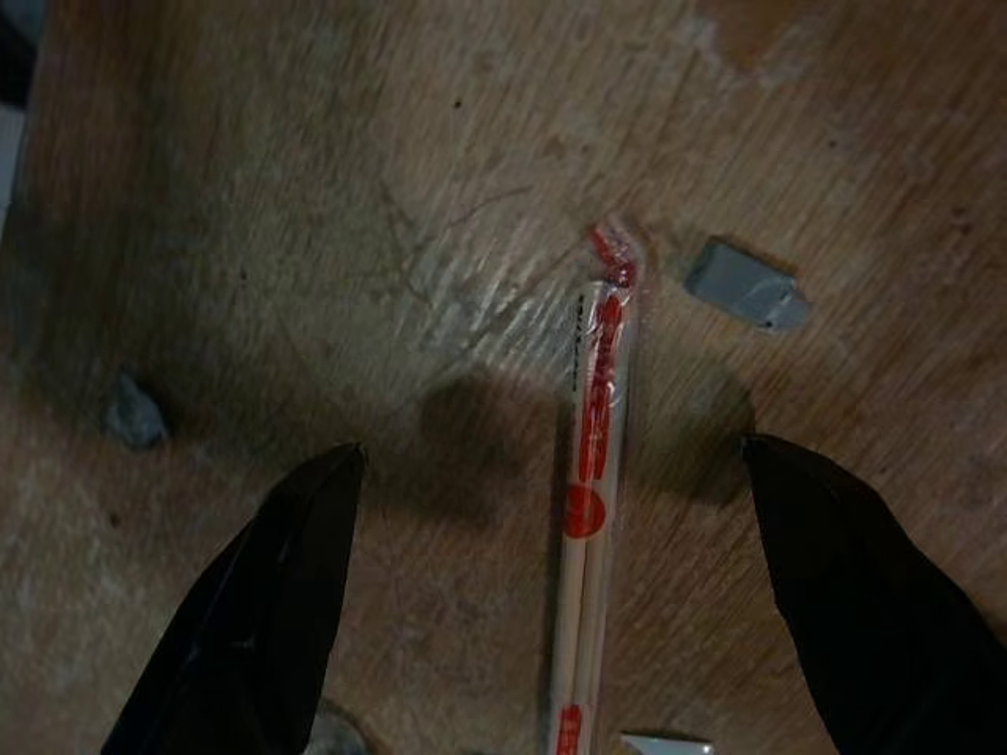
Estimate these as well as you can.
How long would the small grey scrap seen at (743, 283) be if I held it up to a ruler? In cm, please. Tell me briefly.
1.9 cm or so.
